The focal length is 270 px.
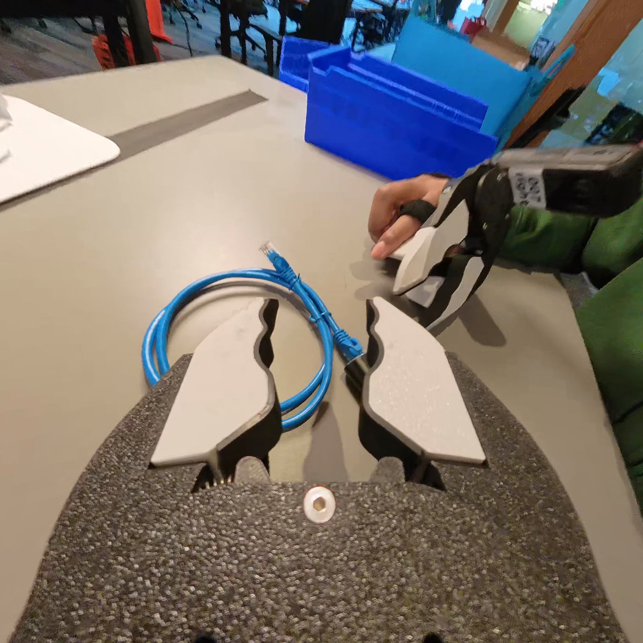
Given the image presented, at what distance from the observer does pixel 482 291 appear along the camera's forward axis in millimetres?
328

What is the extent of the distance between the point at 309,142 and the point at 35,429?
0.49 meters

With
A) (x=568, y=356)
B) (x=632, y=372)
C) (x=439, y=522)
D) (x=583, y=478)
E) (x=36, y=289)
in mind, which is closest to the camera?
(x=439, y=522)

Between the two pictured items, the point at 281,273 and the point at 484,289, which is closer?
the point at 281,273

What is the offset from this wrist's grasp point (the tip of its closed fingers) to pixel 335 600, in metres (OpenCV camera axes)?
(0.003, 0.051, -0.104)

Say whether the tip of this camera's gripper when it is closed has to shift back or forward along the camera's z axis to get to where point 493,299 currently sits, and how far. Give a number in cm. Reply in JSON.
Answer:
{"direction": "forward", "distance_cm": 18.0}

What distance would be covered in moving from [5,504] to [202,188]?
299 millimetres

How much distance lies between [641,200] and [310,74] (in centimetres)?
43.9

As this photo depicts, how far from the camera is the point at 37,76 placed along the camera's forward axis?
80.42 inches

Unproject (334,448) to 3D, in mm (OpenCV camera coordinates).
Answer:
(9, 85, 181)

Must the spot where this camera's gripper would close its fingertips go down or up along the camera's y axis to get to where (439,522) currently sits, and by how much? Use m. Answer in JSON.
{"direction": "down", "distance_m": 0.045}

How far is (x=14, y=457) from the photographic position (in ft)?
0.46

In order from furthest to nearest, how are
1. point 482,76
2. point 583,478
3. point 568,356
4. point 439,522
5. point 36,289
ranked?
point 482,76 > point 568,356 > point 583,478 > point 36,289 > point 439,522

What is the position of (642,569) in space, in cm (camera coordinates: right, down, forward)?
(22.0, 16.9, 18.4)

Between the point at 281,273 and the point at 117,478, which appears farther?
the point at 281,273

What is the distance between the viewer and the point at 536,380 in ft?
0.86

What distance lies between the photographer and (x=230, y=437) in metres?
0.07

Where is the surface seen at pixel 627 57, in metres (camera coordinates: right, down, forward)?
(3.268, -2.824, 2.882)

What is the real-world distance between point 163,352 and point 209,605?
168 mm

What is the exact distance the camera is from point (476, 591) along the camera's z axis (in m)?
0.04

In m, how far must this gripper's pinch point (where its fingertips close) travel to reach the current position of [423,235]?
0.12

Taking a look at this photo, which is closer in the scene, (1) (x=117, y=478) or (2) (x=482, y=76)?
(1) (x=117, y=478)

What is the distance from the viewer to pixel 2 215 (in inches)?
8.69

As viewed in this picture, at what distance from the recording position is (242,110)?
460 millimetres

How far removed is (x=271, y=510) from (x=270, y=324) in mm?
83

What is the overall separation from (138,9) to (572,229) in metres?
0.79

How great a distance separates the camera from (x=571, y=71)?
1142 millimetres
